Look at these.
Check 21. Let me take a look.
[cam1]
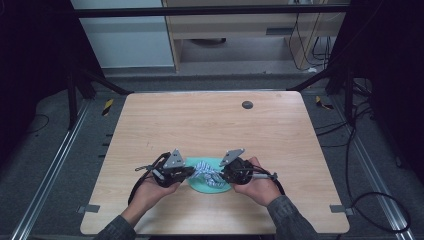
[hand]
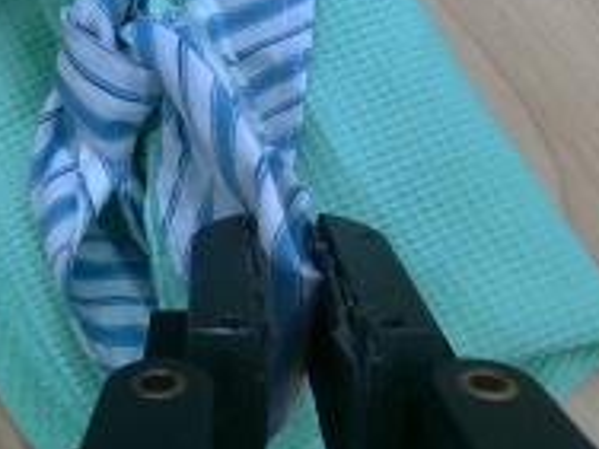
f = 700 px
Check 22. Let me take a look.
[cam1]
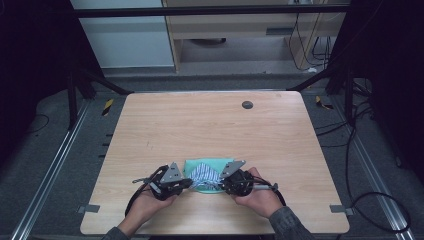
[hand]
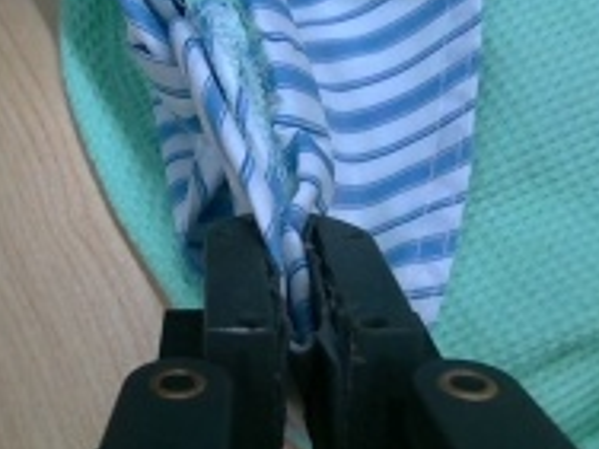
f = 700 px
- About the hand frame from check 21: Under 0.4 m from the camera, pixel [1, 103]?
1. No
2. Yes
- 2.
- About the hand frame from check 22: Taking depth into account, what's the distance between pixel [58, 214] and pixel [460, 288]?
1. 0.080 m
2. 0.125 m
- 1.
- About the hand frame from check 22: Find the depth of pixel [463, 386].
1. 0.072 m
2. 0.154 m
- 1.
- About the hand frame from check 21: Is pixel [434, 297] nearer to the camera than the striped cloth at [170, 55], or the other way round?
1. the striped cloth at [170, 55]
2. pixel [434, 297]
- 1.
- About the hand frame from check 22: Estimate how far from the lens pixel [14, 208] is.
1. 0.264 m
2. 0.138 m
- 2.
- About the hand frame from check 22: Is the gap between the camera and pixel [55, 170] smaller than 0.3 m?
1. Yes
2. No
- 1.
